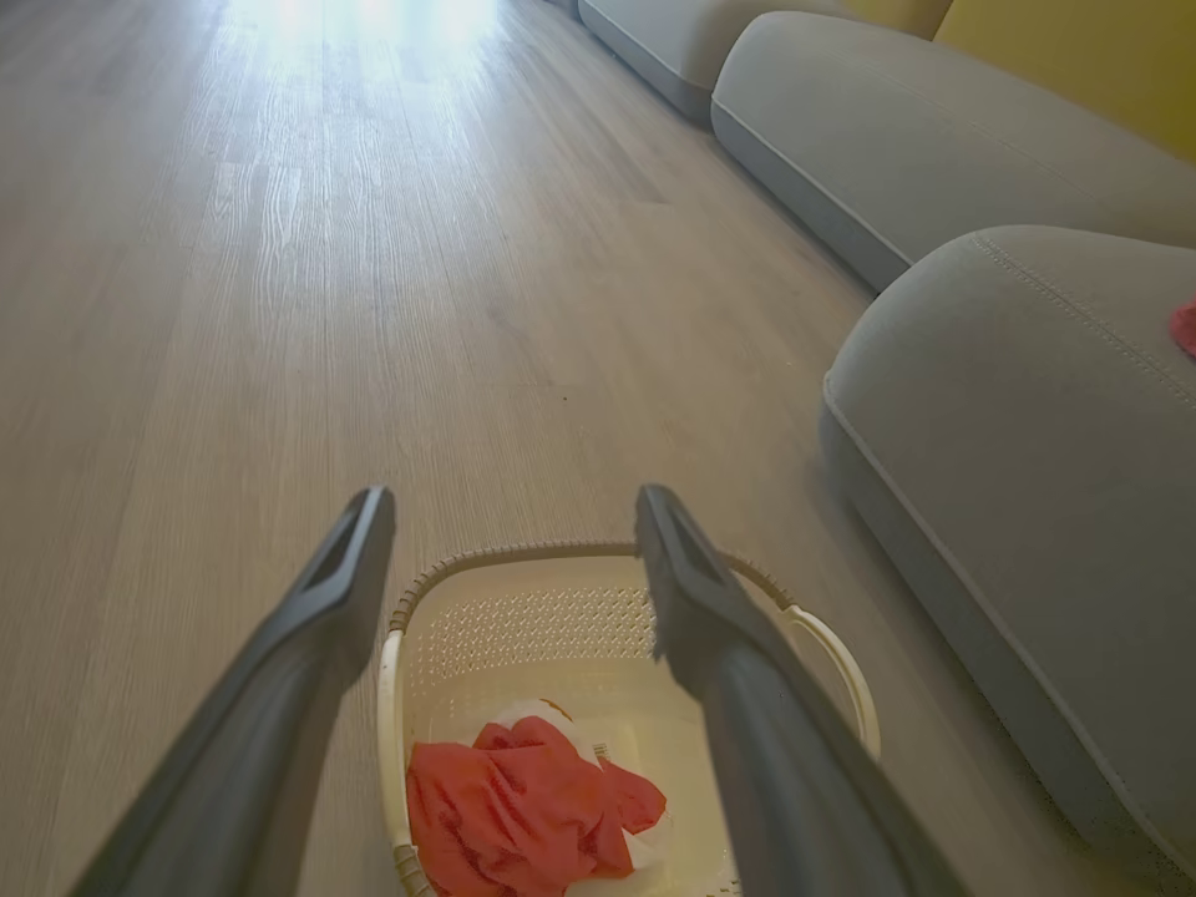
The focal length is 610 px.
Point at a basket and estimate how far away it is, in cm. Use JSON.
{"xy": [513, 622], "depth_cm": 47.9}
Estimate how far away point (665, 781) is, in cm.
48.3
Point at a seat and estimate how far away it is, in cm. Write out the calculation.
Location: (1048, 425)
Endpoints: (1078, 231), (1078, 831)
Size in pixels = 831 - 231 = 600 px
True size: about 52.1 cm
Depth = focal length * true size / size in pixels = 610 * 52.1 / 600 = 53.0 cm
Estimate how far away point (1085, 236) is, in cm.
55.5
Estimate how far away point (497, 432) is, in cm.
74.1
